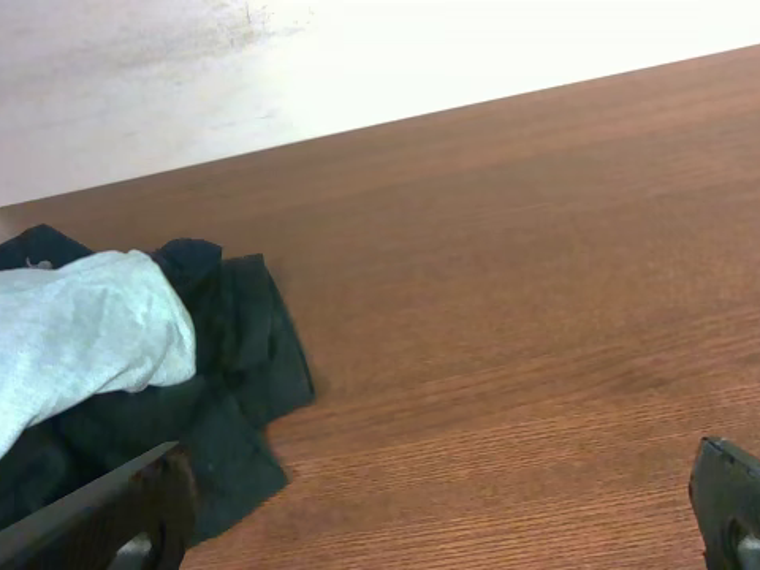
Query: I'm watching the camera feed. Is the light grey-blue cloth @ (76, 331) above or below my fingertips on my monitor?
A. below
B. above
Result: B.
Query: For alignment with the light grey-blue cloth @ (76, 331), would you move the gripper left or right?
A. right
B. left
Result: B.
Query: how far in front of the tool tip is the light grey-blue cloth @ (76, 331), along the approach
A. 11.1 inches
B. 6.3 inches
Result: B.
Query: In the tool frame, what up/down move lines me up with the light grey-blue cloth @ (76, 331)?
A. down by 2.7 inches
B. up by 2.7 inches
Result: A.
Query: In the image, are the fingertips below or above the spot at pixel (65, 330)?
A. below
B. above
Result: A.
